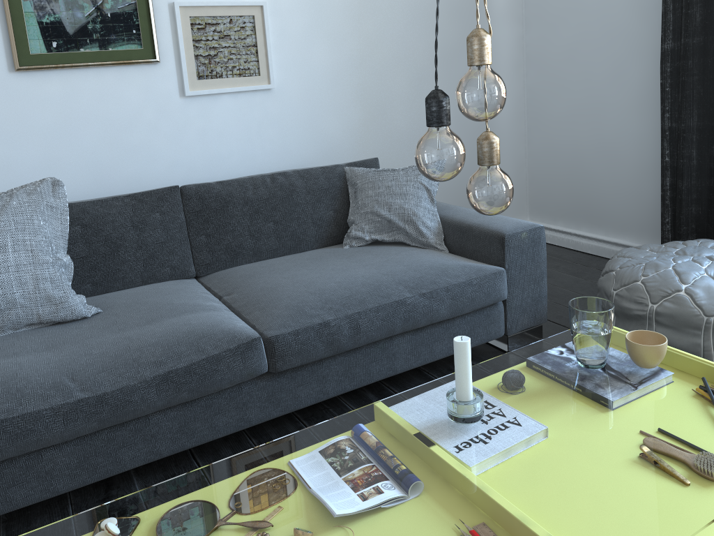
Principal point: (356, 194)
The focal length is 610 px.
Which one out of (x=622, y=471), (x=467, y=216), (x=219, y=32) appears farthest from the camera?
(x=622, y=471)

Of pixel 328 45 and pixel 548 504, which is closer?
pixel 328 45

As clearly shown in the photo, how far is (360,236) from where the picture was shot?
2.62 m

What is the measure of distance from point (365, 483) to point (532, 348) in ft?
13.3

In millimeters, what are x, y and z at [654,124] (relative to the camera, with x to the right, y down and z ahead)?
(1491, -351, 3079)

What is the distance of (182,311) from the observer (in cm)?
200

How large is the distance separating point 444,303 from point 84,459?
46.5 inches

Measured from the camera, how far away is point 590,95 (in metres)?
3.38

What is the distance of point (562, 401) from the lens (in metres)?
10.7

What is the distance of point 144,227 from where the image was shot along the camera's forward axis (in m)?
2.35

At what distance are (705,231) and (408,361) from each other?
5.28ft

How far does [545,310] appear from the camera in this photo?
2435 millimetres

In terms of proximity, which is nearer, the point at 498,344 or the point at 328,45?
the point at 498,344

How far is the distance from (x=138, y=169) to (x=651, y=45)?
2516mm

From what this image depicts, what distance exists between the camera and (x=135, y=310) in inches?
80.0

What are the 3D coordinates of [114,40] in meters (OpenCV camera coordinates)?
(-1.02, -0.65, 2.59)

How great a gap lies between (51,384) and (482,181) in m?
1.29

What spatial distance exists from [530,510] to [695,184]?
349 inches

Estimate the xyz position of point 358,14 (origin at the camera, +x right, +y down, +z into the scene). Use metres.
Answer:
(0.01, -0.92, 3.15)

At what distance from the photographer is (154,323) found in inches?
75.6

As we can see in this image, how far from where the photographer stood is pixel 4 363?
5.56 ft

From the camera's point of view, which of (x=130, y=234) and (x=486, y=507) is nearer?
(x=130, y=234)

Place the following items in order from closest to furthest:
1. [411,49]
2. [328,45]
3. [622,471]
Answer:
1. [328,45]
2. [411,49]
3. [622,471]
